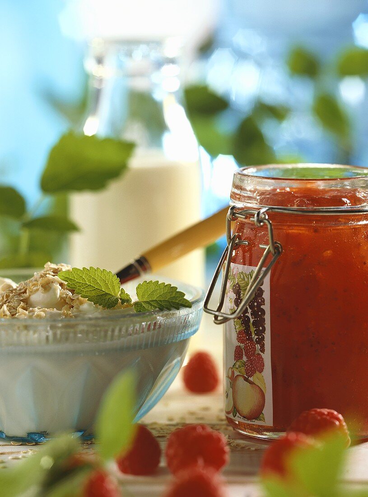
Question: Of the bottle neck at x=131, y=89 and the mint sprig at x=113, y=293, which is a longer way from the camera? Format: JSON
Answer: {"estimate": "bottle neck"}

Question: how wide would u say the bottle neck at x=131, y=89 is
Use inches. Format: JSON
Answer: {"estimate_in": 2.0}

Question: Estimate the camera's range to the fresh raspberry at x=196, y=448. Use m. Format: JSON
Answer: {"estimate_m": 0.394}

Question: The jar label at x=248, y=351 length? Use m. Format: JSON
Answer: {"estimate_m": 0.063}

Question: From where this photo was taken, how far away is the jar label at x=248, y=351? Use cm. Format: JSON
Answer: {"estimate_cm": 43.8}

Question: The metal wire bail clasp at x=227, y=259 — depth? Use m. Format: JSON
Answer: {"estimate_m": 0.443}

